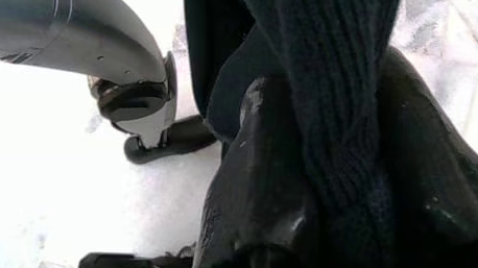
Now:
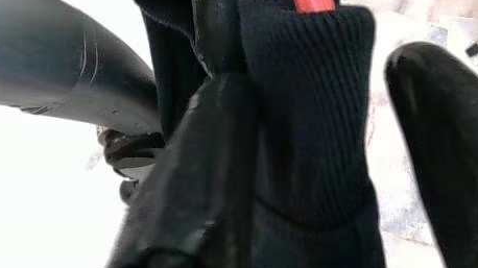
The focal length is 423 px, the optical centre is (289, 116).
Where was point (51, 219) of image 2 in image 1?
[60, 182]
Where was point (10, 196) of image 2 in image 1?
[17, 162]
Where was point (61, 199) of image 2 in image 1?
[67, 162]
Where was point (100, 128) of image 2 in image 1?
[91, 79]
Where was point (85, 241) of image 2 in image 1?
[95, 201]
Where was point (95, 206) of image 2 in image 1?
[101, 167]
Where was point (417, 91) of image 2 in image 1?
on the gripper
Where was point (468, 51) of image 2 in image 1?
out of view
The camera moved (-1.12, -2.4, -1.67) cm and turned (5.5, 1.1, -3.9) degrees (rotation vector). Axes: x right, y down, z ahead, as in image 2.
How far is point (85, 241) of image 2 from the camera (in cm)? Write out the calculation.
In image 1: (95, 201)
Lens distortion: small
Without the rotation = (95, 201) rotated by (-5.5, -1.1, 3.9) degrees = (74, 231)
Parallax in x = 74 − 85 = -11 px
Pixels from centre = 74 − 289 = -215 px
Depth = (focal length × move right − pixels from centre × move ahead) / parallax = (423 × (-1.12) − (-215) × (-1.67)) / (-11) = (-473.76 − 359.05) / (-11) = -832.81 / (-11) = 75.7 cm
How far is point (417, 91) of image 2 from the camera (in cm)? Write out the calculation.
In image 1: it moves with the camera, so can't triangulate
Depth by eye ≈ 8.2 cm
